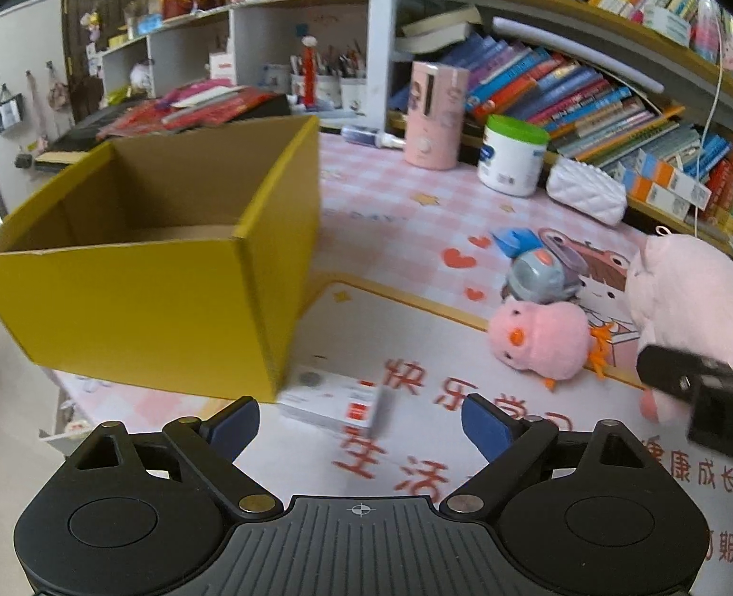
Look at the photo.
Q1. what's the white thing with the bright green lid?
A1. it's a round plastic tub or canister with a label on its side.

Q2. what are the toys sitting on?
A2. they're on a desk covered with a pink and white checked mat that has hearts, stars and red chinese writing on it.

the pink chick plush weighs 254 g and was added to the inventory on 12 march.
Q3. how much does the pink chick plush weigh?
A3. the pink chick plush weighs 254 g.

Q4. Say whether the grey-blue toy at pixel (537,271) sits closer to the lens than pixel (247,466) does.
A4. nope

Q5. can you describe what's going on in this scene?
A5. a black gripper is reaching over a desk with a big open yellow box on the left and some soft toys on the right. a small white box sits near the middle, and there are leaning books, a pink cylinder and a few containers at the back. more shelves and clutter are visible behind the desk.

